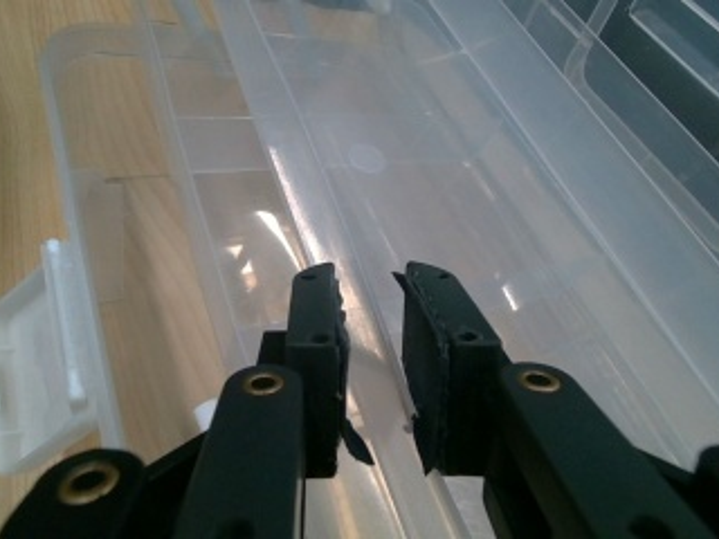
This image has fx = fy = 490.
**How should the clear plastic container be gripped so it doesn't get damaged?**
Gently, by a wall or rim.

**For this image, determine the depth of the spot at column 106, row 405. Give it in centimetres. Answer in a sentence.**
The depth is 14.4 cm.

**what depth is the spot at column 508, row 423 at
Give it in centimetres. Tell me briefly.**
About 6.7 cm.

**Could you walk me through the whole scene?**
A black two-fingered gripper reaches in from the bottom of the view, its jaws slightly apart. Beneath it is clear plastic storage with long compartments and dividing walls, resting on a light wood-grain surface. A whitish plastic flap sticks out at the left, and the top right corner looks darker.

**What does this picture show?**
A black robotic gripper is held over a clear, compartmented plastic container on a wooden surface.

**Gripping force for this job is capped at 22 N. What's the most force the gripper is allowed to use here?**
22 N

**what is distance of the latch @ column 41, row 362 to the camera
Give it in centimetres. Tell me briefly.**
17.3 cm from the camera.

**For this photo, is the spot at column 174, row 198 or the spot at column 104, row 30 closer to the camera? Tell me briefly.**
The spot at column 104, row 30, it seems.

